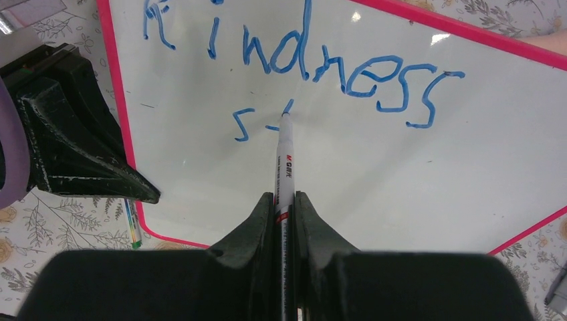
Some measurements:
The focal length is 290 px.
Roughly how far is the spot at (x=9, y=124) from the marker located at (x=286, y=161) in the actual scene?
6.6 inches
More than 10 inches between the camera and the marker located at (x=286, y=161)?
No
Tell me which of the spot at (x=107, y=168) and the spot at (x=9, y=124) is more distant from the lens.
The spot at (x=107, y=168)
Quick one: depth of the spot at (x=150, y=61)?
6.7 inches
